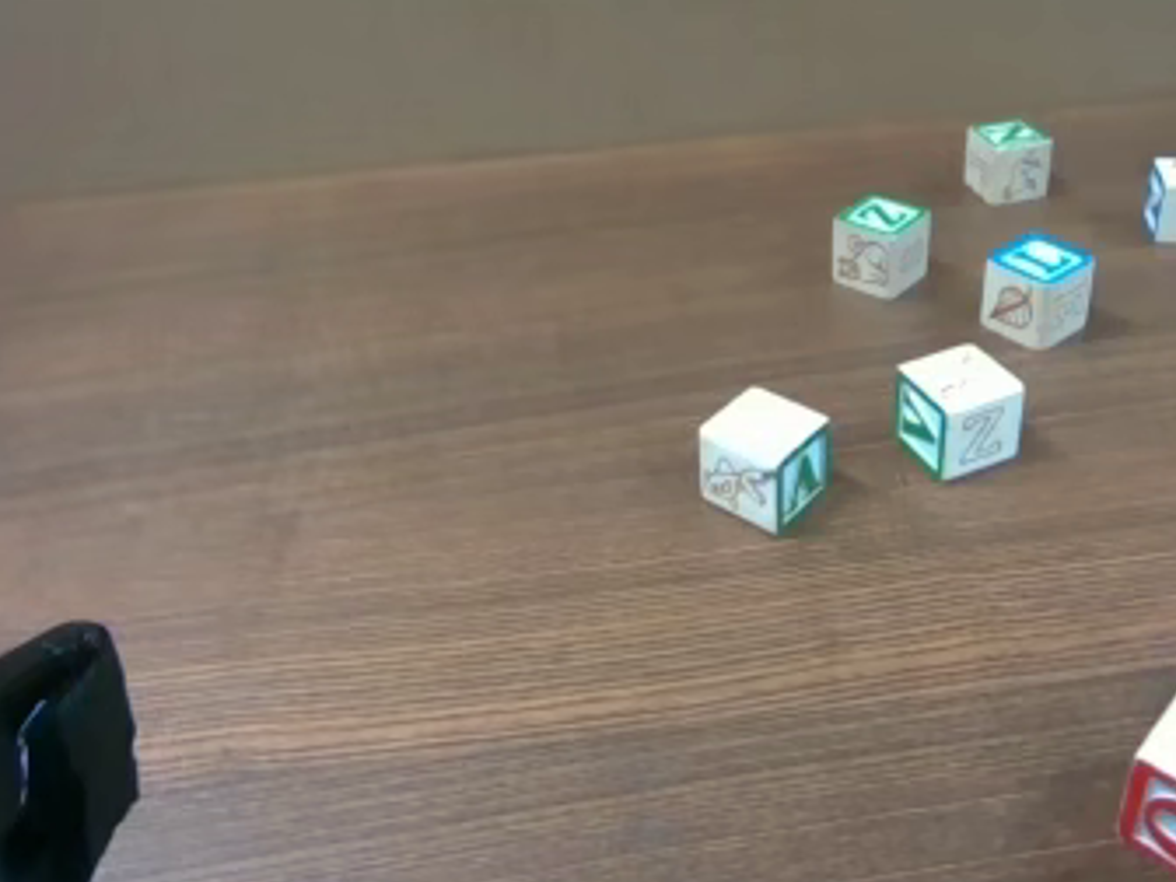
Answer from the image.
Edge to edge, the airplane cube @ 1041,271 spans 4 cm.
